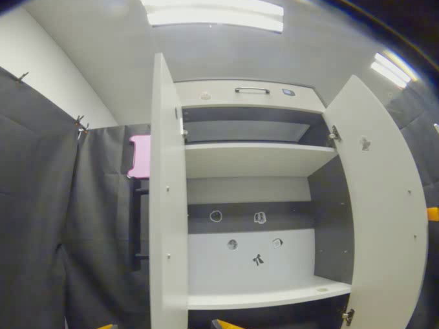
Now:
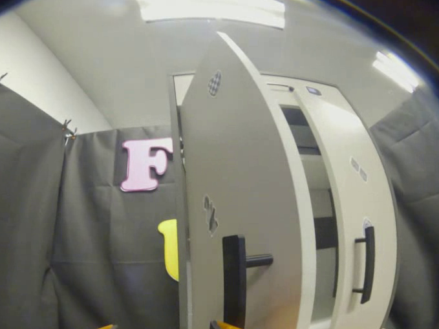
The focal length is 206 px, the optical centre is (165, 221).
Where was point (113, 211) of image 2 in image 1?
[120, 195]
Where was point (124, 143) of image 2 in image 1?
[131, 137]
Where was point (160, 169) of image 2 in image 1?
hidden
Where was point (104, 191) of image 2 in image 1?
[113, 178]
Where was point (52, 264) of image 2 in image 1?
[63, 240]
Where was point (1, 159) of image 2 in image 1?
[24, 147]
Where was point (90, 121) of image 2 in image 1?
[100, 117]
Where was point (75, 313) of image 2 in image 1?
[81, 286]
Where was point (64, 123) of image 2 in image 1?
[78, 119]
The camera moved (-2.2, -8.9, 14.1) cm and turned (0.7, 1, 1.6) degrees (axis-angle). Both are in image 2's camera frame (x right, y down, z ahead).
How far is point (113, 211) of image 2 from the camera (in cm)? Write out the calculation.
Match in image 1: (120, 195)
Lens distortion: too large to triangulate
Estimated depth ≈ 100.9 cm
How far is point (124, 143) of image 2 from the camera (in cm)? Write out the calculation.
Match in image 1: (131, 137)
Lens distortion: too large to triangulate
Estimated depth ≈ 113.3 cm
